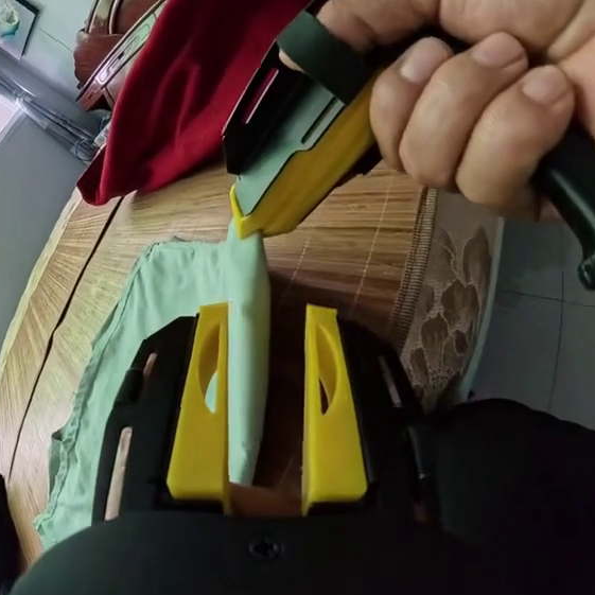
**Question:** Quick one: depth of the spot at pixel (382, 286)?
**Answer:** 267 millimeters

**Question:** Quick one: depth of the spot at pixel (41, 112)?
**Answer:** 1643 millimeters

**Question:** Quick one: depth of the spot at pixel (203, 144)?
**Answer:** 459 millimeters

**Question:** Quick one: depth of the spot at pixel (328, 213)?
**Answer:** 339 millimeters

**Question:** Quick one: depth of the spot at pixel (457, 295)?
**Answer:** 286 millimeters

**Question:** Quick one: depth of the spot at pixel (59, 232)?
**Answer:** 1233 millimeters

